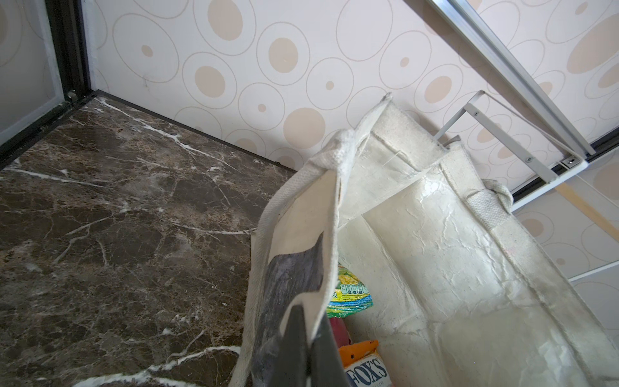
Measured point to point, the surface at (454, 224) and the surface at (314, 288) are 24 cm apart.
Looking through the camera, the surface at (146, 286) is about 27 cm away.
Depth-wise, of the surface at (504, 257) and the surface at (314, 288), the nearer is the surface at (314, 288).
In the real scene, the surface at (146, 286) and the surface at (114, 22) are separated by 41 cm, point to point.
